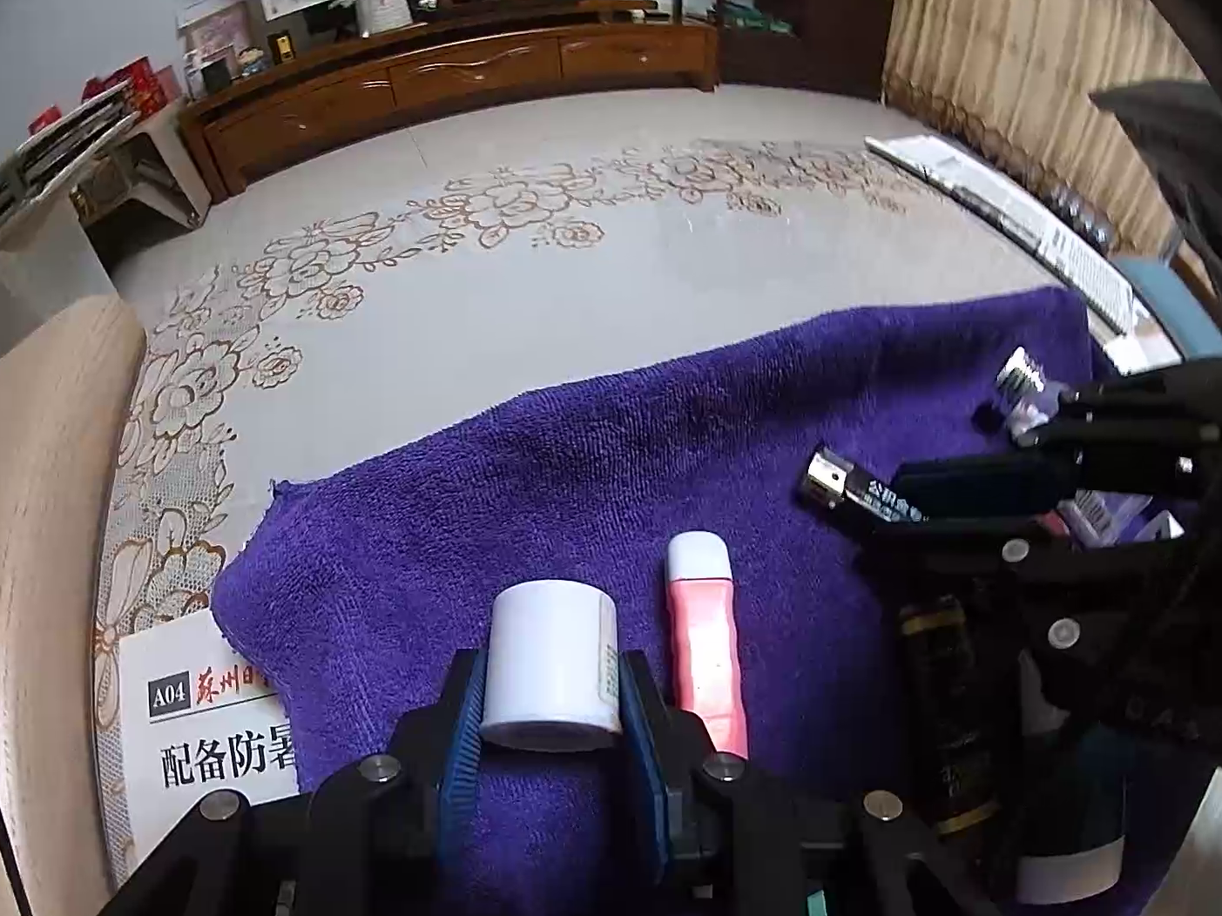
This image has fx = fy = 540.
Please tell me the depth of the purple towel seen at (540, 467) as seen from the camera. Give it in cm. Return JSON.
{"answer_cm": 13.2}

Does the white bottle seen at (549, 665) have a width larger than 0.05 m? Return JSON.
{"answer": false}

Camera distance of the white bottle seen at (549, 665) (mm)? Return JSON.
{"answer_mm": 104}

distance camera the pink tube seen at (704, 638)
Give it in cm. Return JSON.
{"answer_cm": 12.0}

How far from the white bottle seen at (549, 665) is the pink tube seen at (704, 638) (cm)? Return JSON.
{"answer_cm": 3.9}

